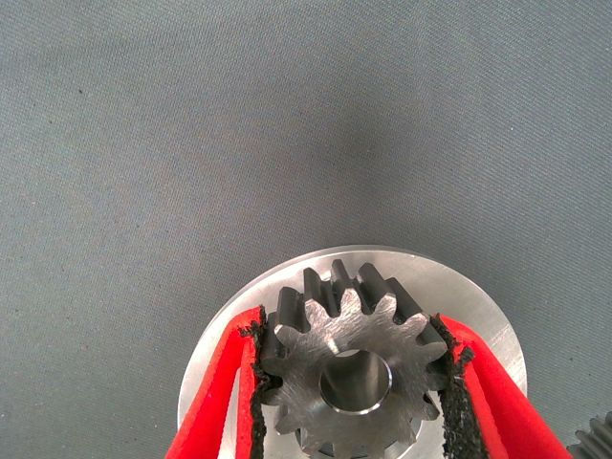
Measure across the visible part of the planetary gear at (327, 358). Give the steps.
Real span ≈ 3.9 cm
Edges: (261, 357), (437, 362)
Span in pixels = √((437 − 261)² + (362 − 357)²) = 176 px
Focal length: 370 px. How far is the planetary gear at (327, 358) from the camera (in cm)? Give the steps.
Distance from the camera = focal length × real span ÷ span in pixels = 370 × 3.9 ÷ 176 = 8.2 cm
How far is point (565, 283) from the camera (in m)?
0.143
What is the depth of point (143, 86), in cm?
11.5
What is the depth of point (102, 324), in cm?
13.0
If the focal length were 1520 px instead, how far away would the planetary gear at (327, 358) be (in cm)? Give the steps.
Distance from the camera = focal length × real span ÷ span in pixels = 1520 × 3.9 ÷ 176 = 33.7 cm
